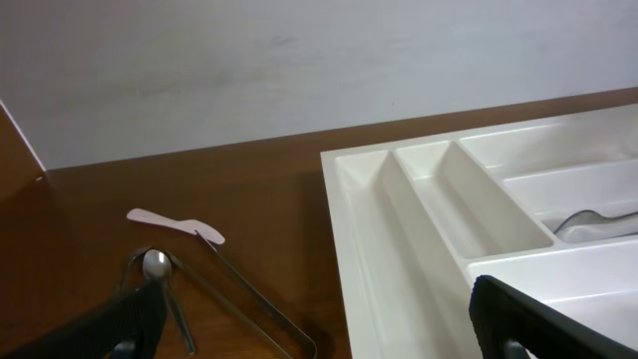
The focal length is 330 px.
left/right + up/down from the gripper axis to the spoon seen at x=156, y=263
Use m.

0.175m left, 0.158m down.

